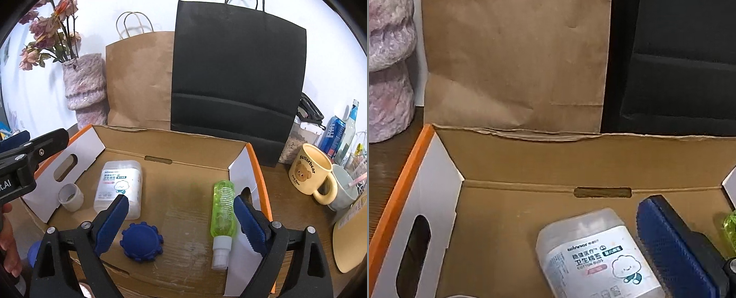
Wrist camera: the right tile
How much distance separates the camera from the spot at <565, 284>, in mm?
194 mm
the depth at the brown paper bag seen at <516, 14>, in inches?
11.6 in
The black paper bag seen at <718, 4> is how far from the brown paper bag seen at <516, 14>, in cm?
19.7 cm
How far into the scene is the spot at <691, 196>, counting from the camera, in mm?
318 mm
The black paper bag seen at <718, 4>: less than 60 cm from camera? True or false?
true
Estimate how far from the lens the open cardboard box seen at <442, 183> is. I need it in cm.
25.4 cm
